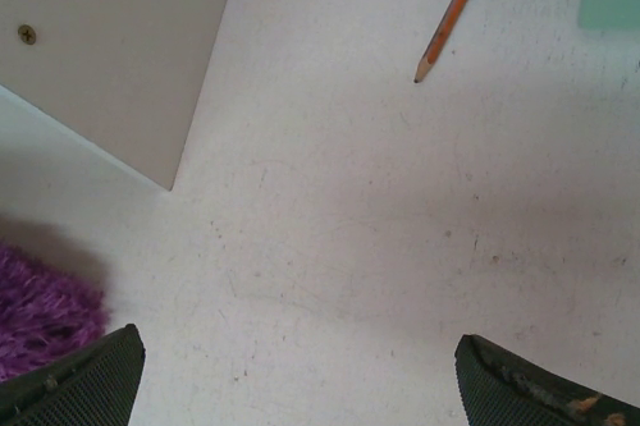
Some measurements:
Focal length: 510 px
How far is the pencil @ <460, 7> in front of your fingers, counting only the gripper's forward direction in meters? Round it. 0.20 meters
How far to the left or right of where the gripper is pointing is the pencil @ <460, 7> in meters? Round it. right 0.08 meters
